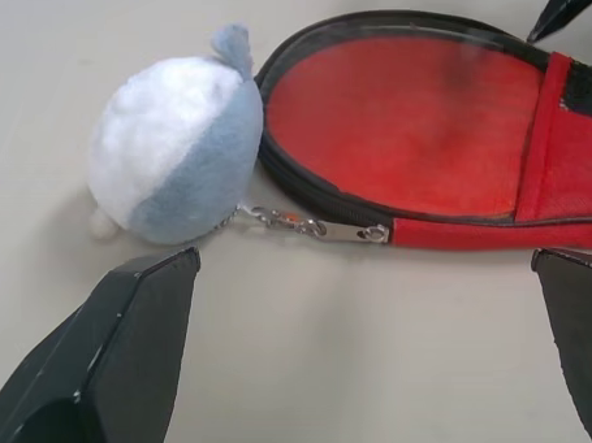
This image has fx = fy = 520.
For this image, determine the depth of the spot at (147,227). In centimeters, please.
approximately 21.0 centimeters
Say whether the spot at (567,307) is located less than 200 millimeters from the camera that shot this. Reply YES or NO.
YES
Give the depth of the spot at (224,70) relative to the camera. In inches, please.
approximately 8.2 inches
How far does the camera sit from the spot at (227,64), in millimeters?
approximately 212 millimeters
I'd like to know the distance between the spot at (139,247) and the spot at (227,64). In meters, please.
approximately 0.088 meters
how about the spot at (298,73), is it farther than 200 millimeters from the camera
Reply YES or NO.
YES
